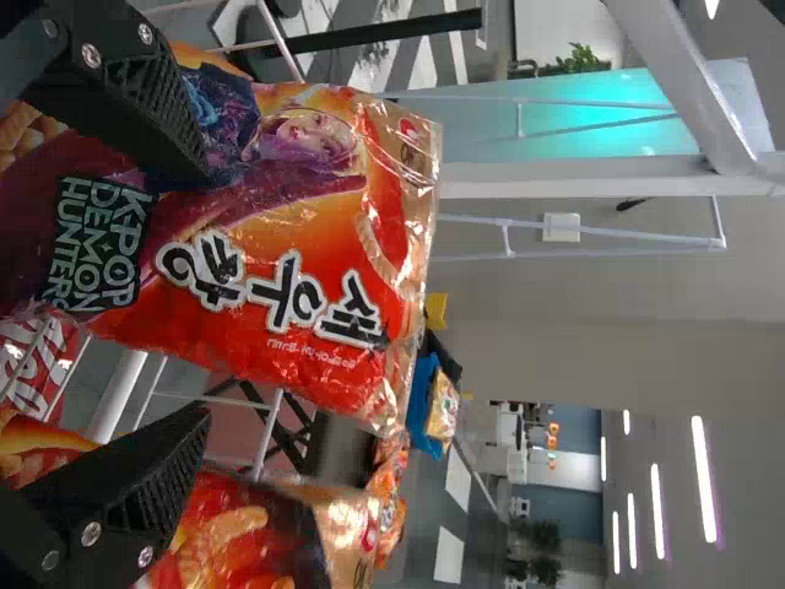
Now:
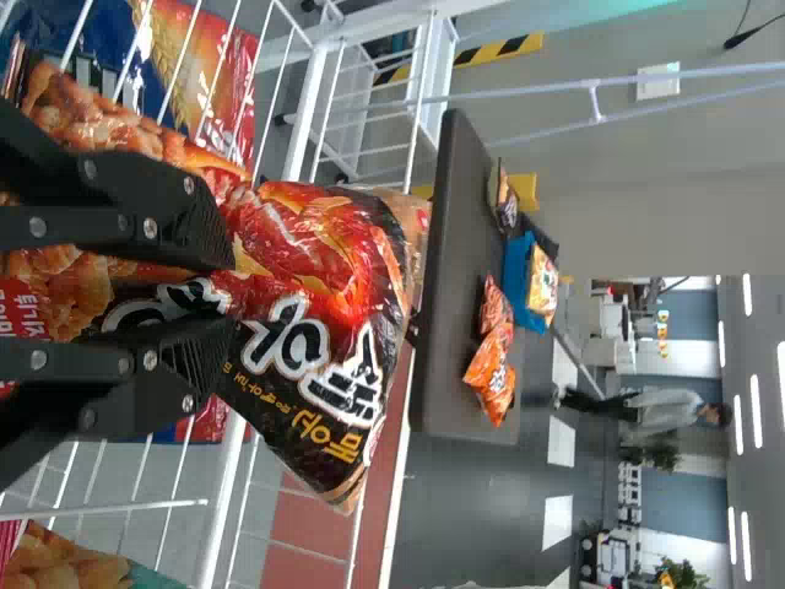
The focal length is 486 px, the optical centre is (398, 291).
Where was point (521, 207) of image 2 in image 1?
[430, 326]
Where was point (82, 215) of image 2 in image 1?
moved
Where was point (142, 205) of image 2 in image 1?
moved
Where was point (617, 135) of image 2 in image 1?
[524, 270]
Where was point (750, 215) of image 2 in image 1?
[634, 359]
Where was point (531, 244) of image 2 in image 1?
[435, 367]
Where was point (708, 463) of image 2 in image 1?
[587, 581]
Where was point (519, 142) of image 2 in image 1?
[433, 262]
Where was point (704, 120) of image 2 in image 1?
[599, 270]
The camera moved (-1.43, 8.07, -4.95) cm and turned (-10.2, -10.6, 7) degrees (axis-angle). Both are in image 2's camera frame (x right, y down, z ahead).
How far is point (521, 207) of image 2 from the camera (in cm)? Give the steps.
Match in image 1: (430, 326)
Lens distortion: small
Corrected for the turn = (430, 326) rotated by (10.2, 10.6, -7) degrees = (522, 229)
Shift in y = 229 − 207 = 22 px
Pixels from centre = 229 − 291 = -62 px
Depth = (focal length × move down − pixels from centre × move ahead) ÷ shift = (486 × 8.07 − (-62) × (-4.95)) ÷ 22 = (3922.02 − 306.9) ÷ 22 = 3615.12 ÷ 22 = 164.3 cm
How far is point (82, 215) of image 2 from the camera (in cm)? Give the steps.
Match in image 1: it moved, so can't triangulate
Depth ≈ 11.0 cm
